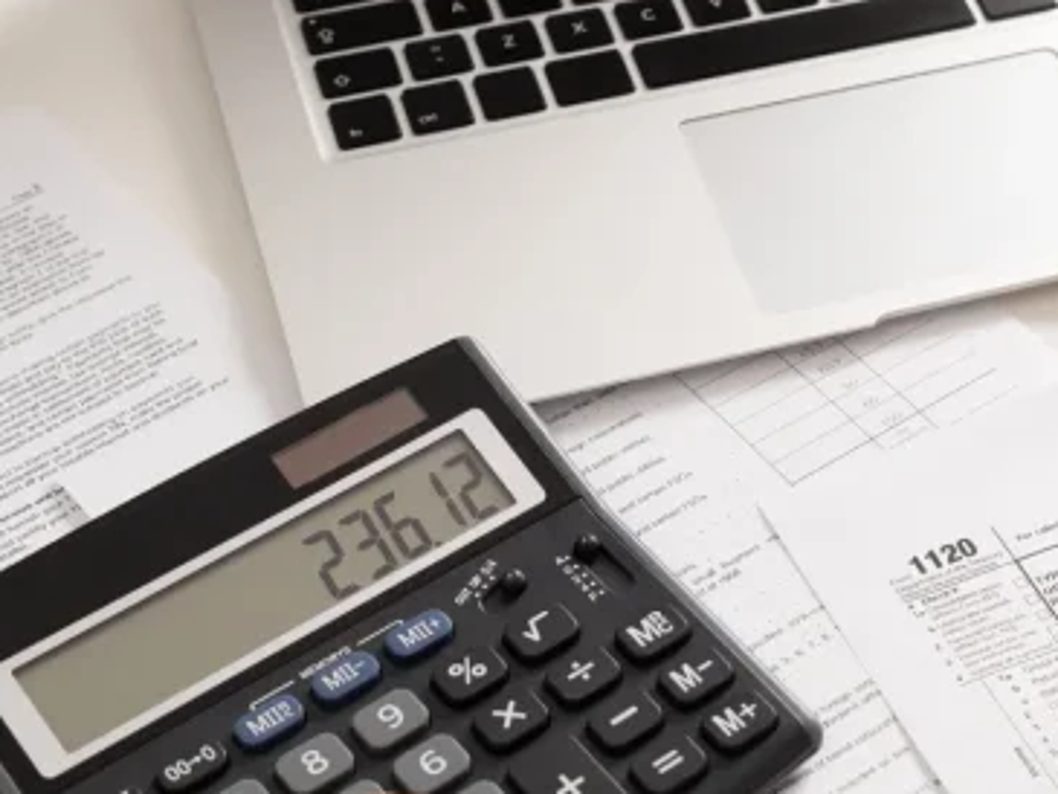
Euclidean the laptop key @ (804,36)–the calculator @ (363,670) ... 249 mm
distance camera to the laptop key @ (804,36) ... 952 mm
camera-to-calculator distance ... 772 mm
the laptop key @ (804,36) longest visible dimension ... 88 mm
